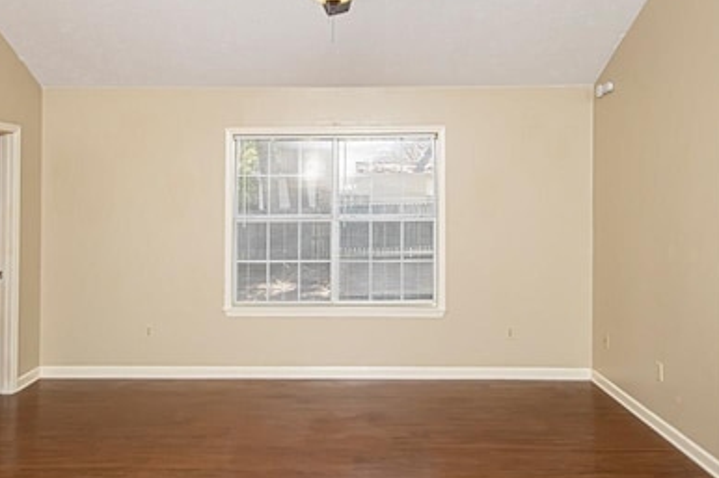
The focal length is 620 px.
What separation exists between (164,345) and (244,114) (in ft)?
6.59

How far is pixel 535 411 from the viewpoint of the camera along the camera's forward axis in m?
4.43

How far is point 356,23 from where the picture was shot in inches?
165

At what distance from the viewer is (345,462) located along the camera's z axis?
354 centimetres

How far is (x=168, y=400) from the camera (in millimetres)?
4523

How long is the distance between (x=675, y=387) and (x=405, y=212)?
2297mm

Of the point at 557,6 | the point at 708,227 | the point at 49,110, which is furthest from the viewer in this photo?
the point at 49,110

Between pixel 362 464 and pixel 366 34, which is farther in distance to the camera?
pixel 366 34

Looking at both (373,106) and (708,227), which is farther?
(373,106)

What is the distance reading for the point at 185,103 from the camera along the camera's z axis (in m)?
4.95

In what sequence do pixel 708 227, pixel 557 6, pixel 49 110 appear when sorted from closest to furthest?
pixel 708 227
pixel 557 6
pixel 49 110

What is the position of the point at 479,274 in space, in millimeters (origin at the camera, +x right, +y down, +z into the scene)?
(968, 278, 5124)

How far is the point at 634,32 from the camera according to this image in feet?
14.0

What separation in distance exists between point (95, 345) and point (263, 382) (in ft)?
4.64

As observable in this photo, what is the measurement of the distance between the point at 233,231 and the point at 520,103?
2.58 metres

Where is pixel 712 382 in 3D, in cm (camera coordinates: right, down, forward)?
(188, 76, 348)

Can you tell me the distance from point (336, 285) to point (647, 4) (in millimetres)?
3068

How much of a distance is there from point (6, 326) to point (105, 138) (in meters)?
1.63

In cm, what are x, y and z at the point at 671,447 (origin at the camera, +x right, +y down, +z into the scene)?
(183, 122, 385)

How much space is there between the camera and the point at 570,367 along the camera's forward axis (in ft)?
17.0

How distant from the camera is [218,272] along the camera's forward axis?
16.5 ft

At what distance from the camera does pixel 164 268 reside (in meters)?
5.02

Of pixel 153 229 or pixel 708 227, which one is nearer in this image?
pixel 708 227
